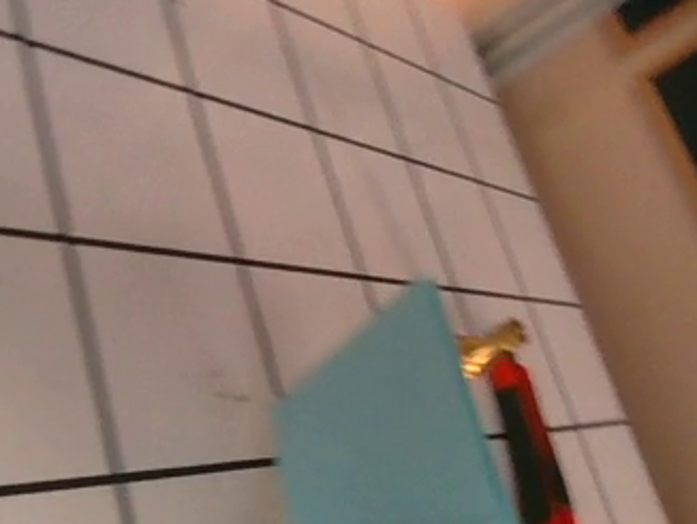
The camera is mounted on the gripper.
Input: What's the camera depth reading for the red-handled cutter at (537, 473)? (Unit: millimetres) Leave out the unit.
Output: 511
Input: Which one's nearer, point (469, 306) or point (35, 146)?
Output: point (35, 146)
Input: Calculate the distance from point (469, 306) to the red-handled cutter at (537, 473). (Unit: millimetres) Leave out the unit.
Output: 121
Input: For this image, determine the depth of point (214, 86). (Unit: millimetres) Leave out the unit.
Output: 467
